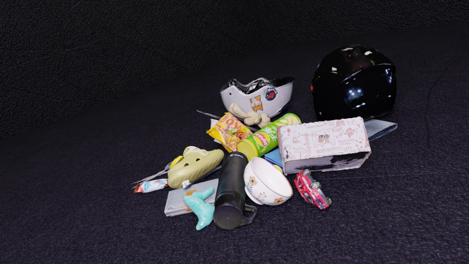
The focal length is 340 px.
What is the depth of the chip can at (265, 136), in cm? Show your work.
Edge pixels: (241, 152), (299, 118)
True span parallel to the image plane ≈ 19.8 cm
Span in the image = √((299 - 241)² + (152 - 118)²) = 67 px
Distance from the camera = focal length × true span / span in the image = 340 × 19.8 / 67 = 100.5 cm
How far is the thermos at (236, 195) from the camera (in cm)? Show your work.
Edge pixels: (233, 151), (233, 229)
True span parallel to the image plane ≈ 17.7 cm
Span in the image = 229 - 151 = 78 px
Distance from the camera = focal length × true span / span in the image = 340 × 17.7 / 78 = 77.2 cm
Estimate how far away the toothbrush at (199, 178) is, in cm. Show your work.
Edge pixels: (182, 185), (221, 165)
True span parallel to the image plane ≈ 11.5 cm
Span in the image = √((221 - 182)² + (185 - 165)²) = 44 px
Distance from the camera = focal length × true span / span in the image = 340 × 11.5 / 44 = 88.9 cm
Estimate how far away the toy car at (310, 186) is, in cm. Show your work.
Edge pixels: (297, 173), (326, 208)
True span parallel to the image plane ≈ 9.1 cm
Span in the image = √((326 - 297)² + (208 - 173)²) = 45 px
Distance from the camera = focal length × true span / span in the image = 340 × 9.1 / 45 = 68.8 cm
